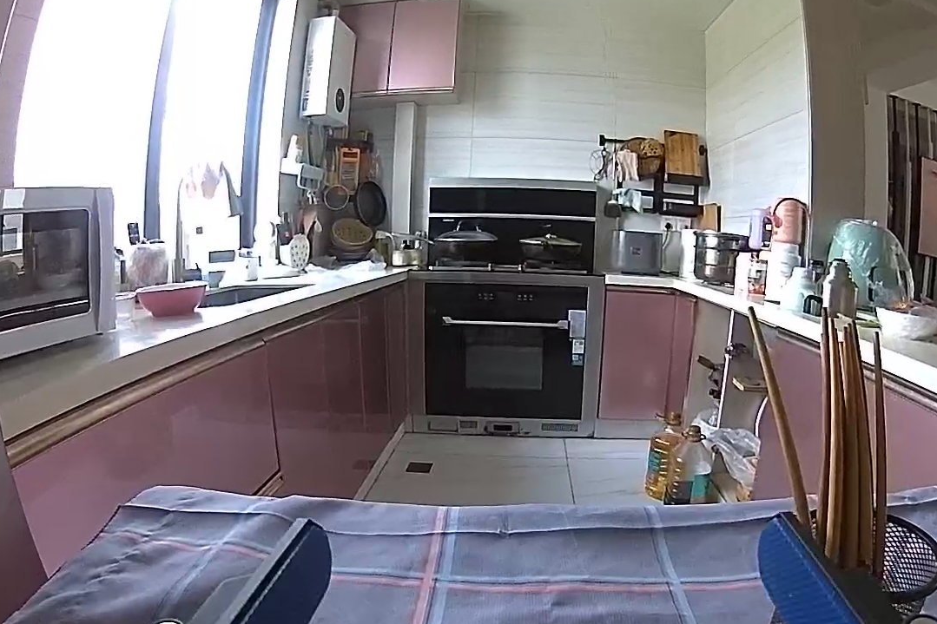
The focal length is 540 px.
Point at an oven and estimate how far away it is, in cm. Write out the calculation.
Pixel: (512, 346)
Edge pixels: (425, 349), (598, 358)
Apparent size = sqrt((598 - 425)**2 + (358 - 349)**2) = 173 px
Actual size ~ 81.6 cm
Distance = focal length * actual size / apparent size = 540 * 81.6 / 173 = 254.7 cm
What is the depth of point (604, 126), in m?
2.78
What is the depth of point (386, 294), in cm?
219.0
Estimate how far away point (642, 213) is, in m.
2.86
